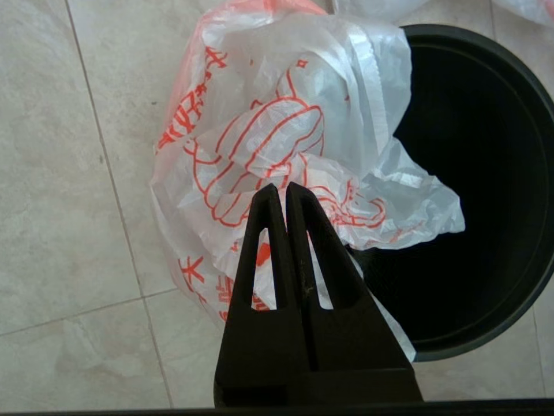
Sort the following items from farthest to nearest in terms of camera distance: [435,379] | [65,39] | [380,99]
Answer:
[435,379] > [65,39] > [380,99]

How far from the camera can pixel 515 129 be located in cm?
33.1

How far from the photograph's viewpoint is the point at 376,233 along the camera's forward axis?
1.037ft

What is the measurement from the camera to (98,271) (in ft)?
1.610

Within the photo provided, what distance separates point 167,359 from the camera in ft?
1.717

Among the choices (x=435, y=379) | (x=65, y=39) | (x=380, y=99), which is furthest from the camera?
(x=435, y=379)

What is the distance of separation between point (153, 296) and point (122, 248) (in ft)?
0.257

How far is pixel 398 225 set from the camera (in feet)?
1.055

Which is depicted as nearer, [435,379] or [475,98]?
[475,98]

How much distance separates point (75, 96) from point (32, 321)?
301 mm

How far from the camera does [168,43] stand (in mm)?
484

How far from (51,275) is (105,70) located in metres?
0.278

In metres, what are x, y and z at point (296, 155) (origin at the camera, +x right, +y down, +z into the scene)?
(0.011, -0.033, 0.244)

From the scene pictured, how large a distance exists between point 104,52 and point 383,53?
0.374 m

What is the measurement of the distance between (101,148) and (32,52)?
140 millimetres

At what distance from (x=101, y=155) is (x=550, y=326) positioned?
0.813 meters

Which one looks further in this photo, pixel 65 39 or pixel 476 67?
pixel 65 39

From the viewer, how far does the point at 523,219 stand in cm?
33.0

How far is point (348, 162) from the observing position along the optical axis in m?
0.308

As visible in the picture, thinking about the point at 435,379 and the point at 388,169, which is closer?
the point at 388,169

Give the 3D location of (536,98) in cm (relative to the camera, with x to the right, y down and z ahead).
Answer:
(19.9, -8.4, 30.5)

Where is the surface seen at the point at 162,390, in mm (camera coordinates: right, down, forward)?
(-165, 262, 525)

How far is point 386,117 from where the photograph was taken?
28.3cm
